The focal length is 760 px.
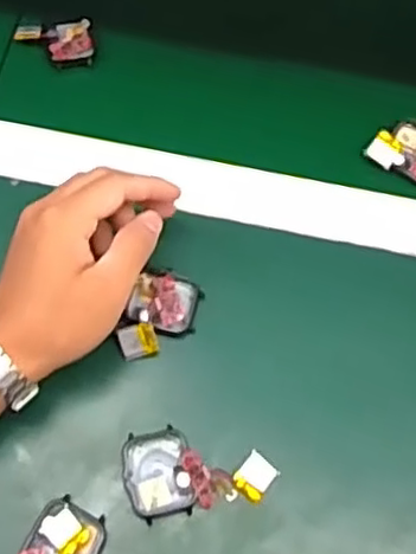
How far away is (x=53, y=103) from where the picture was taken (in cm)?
53.1

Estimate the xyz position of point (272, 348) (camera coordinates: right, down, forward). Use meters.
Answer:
(0.039, 0.044, 0.477)

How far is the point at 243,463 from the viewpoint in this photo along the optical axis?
440 mm

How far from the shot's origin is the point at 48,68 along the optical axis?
0.532 meters

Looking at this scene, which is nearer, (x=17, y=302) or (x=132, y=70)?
(x=17, y=302)

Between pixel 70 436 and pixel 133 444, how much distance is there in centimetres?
3.6

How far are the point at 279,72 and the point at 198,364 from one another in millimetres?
215

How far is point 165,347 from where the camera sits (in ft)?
1.519

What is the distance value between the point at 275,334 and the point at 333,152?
0.137 meters

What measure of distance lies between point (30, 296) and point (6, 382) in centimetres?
4.6

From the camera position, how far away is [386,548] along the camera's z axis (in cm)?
43.9

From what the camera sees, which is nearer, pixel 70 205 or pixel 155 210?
pixel 70 205

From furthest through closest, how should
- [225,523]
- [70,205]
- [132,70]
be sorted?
[132,70] > [225,523] > [70,205]

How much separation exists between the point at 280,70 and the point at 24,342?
0.897 feet

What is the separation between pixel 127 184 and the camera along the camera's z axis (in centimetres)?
41.1

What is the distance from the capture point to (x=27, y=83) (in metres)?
0.528

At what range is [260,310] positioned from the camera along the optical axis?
0.479m

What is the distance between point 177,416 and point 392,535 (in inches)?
5.37

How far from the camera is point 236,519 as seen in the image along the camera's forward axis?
0.430 m

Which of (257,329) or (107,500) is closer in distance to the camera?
(107,500)

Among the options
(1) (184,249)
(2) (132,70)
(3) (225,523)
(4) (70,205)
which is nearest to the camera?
(4) (70,205)

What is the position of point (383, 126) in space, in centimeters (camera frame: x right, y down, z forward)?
(12.0, -10.4, 51.8)

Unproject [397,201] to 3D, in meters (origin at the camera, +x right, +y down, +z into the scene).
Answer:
(0.125, -0.050, 0.506)
